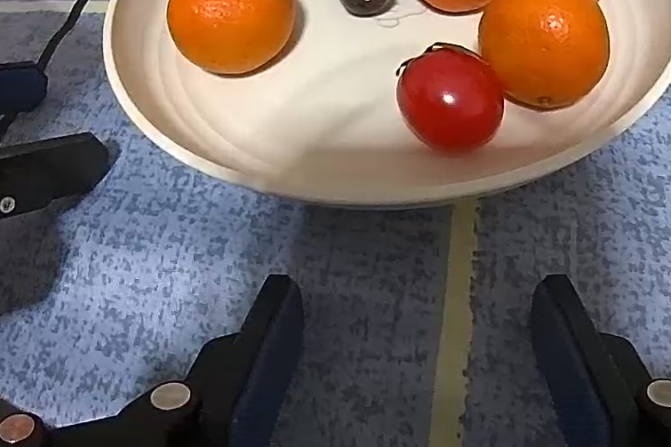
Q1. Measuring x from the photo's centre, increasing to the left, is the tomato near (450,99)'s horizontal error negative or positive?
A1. negative

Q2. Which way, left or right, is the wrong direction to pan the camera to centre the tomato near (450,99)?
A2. left

